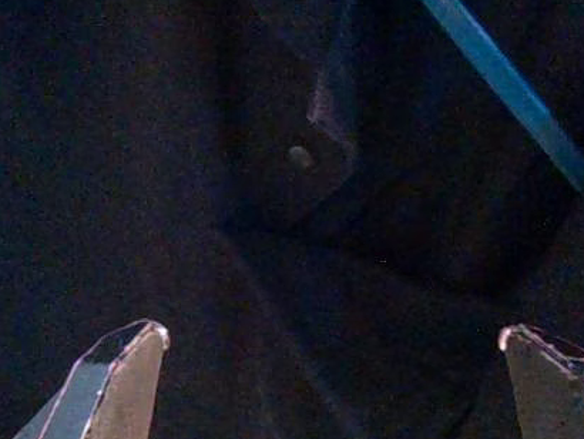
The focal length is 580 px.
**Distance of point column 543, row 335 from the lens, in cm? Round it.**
10 centimeters

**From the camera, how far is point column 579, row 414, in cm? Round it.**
8 centimeters

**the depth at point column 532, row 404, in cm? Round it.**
10 centimeters

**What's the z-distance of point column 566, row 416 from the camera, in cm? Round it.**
8 centimeters

